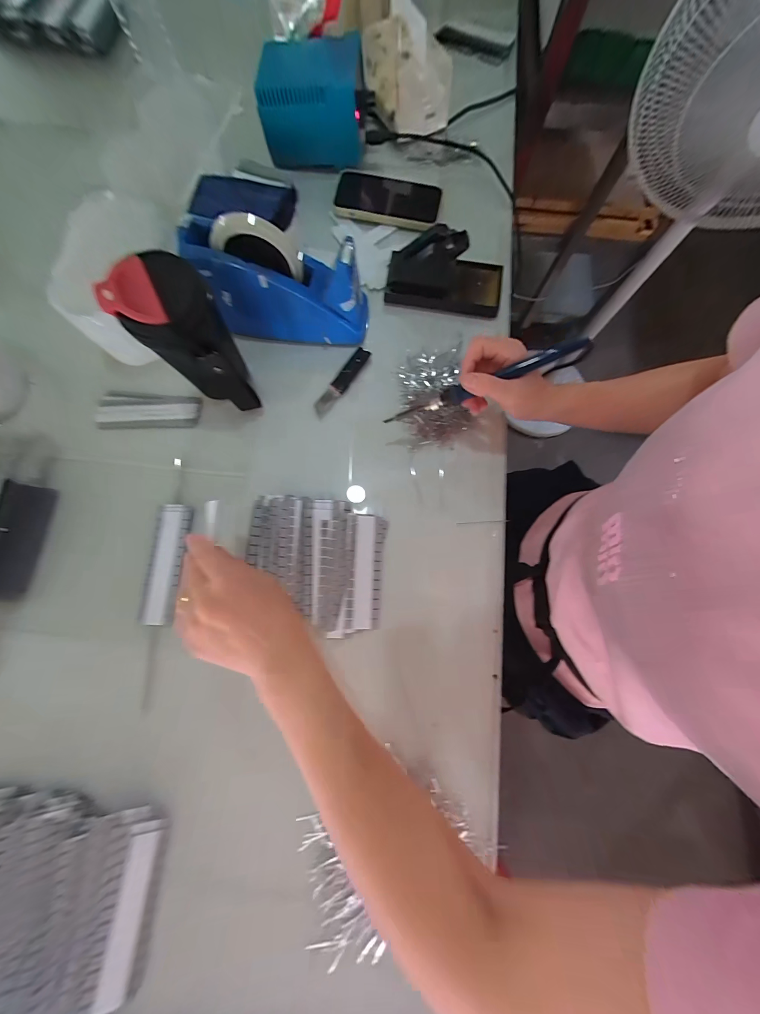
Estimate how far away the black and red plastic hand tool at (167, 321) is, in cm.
35.1
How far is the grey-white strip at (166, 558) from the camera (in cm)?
36.6
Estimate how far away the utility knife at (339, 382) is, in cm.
42.2
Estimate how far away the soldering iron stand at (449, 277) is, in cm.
42.5
